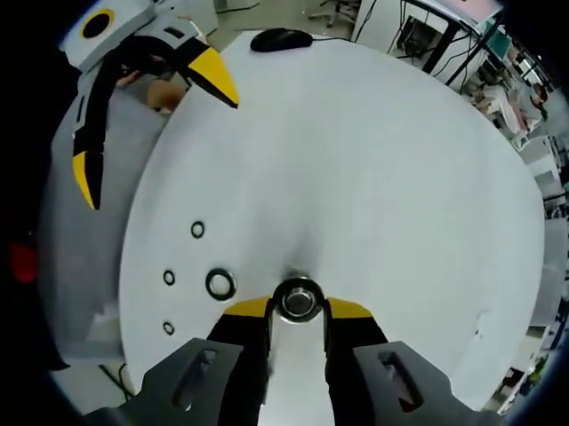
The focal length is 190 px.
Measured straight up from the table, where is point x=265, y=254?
0.0 centimetres

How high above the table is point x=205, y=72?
11.8 centimetres

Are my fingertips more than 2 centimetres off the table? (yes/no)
Yes

